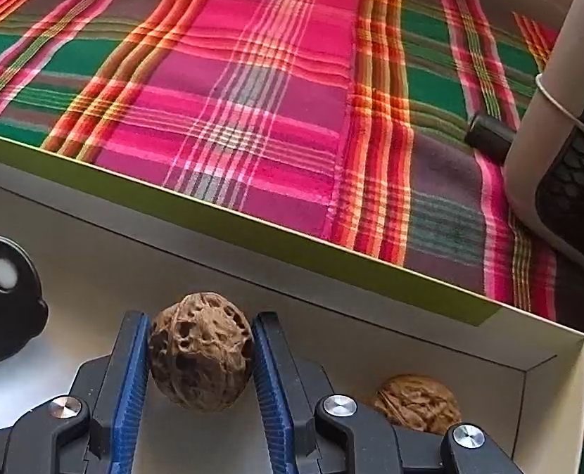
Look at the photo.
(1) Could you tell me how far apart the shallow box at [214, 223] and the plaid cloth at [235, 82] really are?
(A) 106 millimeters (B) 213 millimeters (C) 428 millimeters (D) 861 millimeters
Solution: (A) 106 millimeters
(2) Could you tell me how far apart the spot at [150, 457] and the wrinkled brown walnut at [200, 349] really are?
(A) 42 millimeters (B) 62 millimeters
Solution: (A) 42 millimeters
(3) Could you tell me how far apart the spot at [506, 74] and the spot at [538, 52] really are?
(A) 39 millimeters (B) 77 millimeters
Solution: (B) 77 millimeters
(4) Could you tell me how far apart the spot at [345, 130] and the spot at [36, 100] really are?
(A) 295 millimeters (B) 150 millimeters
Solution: (B) 150 millimeters
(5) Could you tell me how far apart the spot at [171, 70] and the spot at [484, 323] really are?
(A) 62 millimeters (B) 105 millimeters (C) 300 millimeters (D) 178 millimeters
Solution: (D) 178 millimeters
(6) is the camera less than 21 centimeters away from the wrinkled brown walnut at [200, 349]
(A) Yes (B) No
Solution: (A) Yes
